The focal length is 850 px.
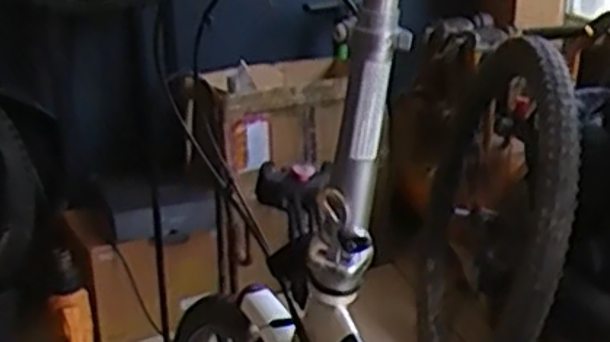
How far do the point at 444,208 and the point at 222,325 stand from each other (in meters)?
0.872

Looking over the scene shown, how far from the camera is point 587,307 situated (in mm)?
1388

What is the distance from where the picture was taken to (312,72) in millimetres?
1924

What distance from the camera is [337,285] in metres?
0.759

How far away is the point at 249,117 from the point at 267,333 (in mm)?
945

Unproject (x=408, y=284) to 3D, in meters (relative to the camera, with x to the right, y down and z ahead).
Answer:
(0.230, 0.253, 1.885)

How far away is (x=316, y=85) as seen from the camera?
1860 mm

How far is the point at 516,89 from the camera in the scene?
168.3 centimetres

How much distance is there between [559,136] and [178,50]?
2.799 ft

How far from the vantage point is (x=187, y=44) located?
1.768 meters

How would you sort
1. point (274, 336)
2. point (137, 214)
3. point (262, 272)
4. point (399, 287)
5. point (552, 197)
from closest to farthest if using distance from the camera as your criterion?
point (274, 336) < point (262, 272) < point (552, 197) < point (137, 214) < point (399, 287)

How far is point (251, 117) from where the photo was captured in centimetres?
176.3

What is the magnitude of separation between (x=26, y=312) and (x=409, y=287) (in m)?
0.817

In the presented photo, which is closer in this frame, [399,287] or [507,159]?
[507,159]

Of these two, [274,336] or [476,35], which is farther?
[476,35]

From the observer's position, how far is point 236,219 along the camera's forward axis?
3.151 feet

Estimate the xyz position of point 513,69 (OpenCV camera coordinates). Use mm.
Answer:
(401, -196, 1650)

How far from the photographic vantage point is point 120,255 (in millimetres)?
1654

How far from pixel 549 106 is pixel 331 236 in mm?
650

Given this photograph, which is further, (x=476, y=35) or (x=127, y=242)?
(x=476, y=35)

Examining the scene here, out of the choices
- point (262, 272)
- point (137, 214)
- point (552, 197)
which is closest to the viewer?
point (262, 272)

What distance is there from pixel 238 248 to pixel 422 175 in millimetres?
1132

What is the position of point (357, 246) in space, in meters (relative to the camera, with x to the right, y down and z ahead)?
(0.045, 0.066, 0.735)
